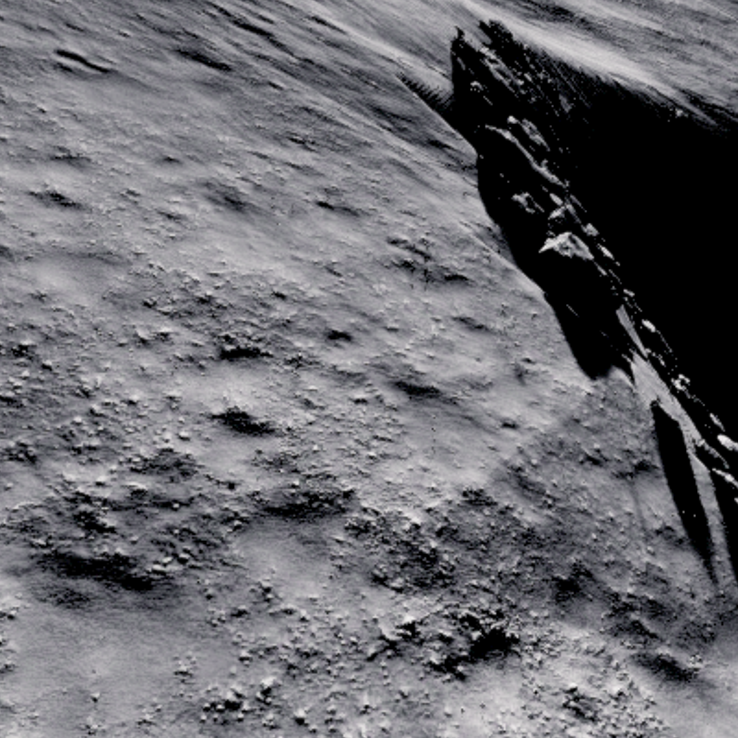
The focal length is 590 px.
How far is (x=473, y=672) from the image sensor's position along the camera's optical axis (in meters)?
5.22

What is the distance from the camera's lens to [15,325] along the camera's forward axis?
254 inches

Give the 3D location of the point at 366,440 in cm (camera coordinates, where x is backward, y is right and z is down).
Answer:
(-672, 0, 80)

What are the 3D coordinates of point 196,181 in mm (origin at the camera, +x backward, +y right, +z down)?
(-9224, -2565, -2846)

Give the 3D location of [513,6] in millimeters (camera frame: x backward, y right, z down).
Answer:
(-63270, 16128, -40030)

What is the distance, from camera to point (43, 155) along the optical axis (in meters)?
8.53

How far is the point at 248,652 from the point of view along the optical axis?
4.83 metres

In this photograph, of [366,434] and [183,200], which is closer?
[366,434]

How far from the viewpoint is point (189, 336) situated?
23.0 ft

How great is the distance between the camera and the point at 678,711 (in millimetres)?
5860

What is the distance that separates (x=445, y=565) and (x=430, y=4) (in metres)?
25.7

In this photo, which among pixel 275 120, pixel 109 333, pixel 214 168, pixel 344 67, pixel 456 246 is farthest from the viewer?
pixel 344 67

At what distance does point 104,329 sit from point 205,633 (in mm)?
3526

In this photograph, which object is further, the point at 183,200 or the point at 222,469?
the point at 183,200

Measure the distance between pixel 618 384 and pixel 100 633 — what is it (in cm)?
782

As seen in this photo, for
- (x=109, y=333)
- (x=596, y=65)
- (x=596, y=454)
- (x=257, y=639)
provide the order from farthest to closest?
(x=596, y=65), (x=596, y=454), (x=109, y=333), (x=257, y=639)

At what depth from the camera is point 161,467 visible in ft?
18.9

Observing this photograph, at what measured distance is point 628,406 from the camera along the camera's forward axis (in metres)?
9.02

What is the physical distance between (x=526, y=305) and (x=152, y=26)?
9.59 m

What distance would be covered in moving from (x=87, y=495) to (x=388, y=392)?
343 cm

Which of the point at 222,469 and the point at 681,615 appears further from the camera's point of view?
the point at 681,615

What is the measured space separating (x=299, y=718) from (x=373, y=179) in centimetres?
897

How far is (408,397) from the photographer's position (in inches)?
293
